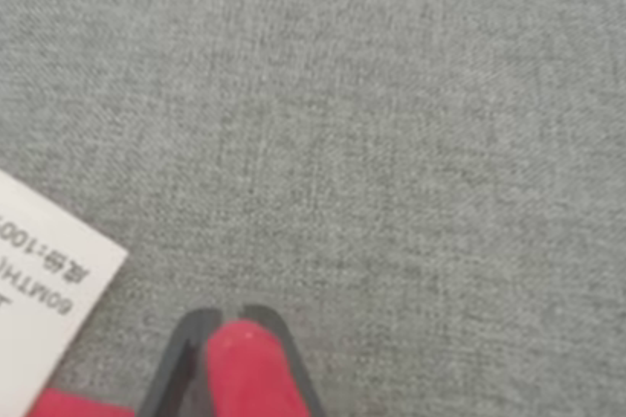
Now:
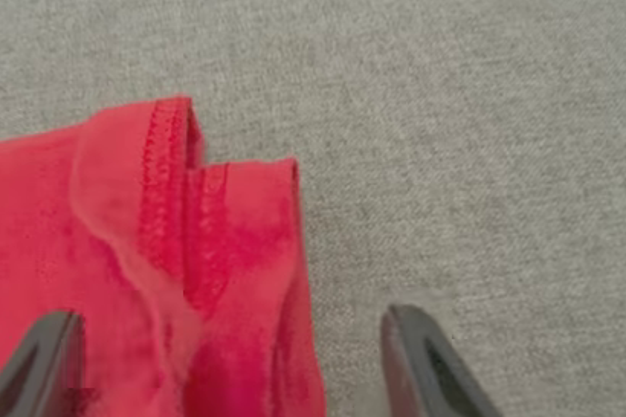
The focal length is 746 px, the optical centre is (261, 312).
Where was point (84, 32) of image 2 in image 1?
out of view
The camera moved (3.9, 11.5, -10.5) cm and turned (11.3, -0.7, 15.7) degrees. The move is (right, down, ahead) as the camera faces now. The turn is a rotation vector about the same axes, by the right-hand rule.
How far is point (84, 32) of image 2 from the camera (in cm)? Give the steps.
Match in image 1: out of view, so can't triangulate
Depth: about 19.5 cm
